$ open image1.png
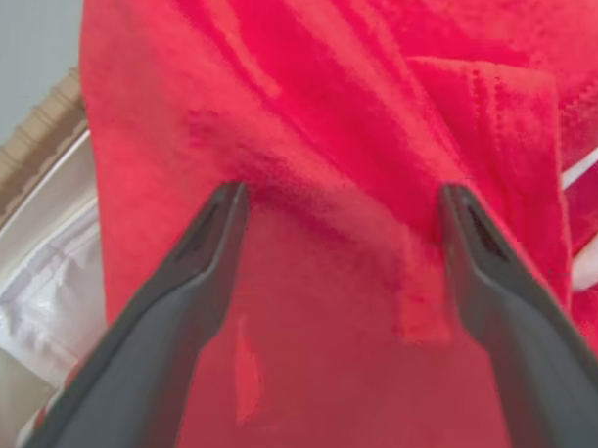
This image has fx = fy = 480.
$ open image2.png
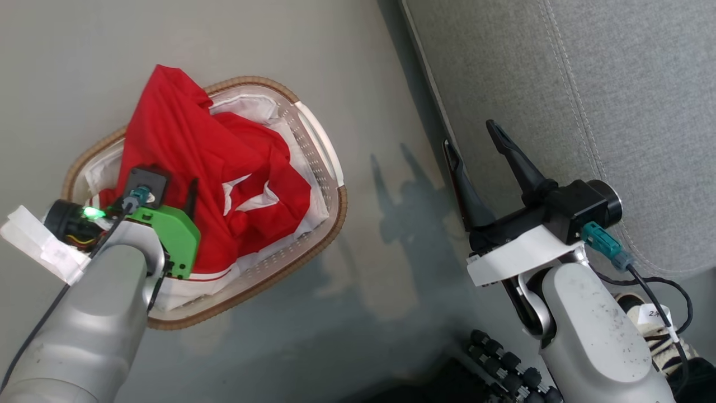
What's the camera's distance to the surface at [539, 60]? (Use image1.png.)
11.1 centimetres
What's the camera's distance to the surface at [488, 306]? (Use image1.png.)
7.9 centimetres
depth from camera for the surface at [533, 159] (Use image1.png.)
10.9 centimetres
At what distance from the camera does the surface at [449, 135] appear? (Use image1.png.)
11.1 centimetres
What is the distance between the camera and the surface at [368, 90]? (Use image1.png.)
9.8 centimetres
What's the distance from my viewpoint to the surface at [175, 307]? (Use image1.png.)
7.9 centimetres
